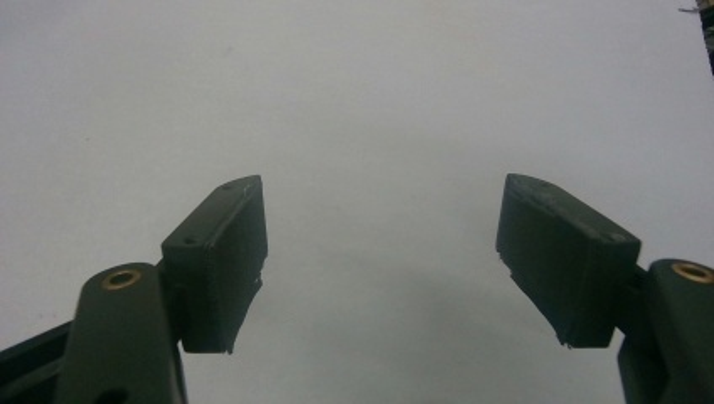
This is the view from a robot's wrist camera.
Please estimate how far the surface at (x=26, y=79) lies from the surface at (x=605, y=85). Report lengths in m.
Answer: Best guess: 0.313 m.
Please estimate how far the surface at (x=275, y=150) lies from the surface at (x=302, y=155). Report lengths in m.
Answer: Best guess: 0.013 m.
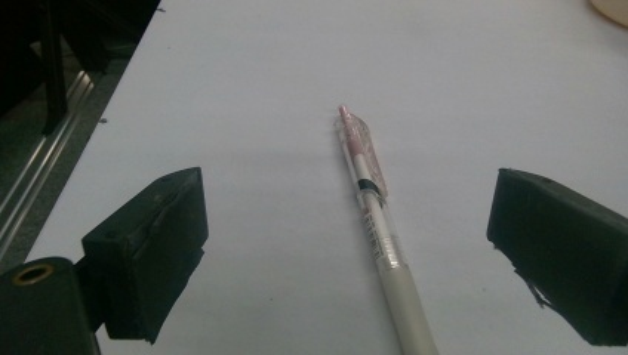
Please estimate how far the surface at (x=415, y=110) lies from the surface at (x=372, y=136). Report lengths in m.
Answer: Best guess: 0.038 m.
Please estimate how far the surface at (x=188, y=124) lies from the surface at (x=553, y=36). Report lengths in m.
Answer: Best guess: 0.287 m.
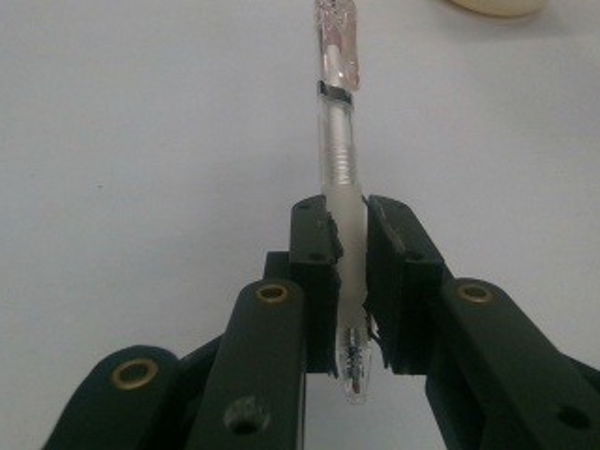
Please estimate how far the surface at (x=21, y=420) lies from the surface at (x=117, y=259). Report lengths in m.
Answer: Best guess: 0.061 m.
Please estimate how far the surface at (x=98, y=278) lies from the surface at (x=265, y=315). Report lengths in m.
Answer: Best guess: 0.114 m.
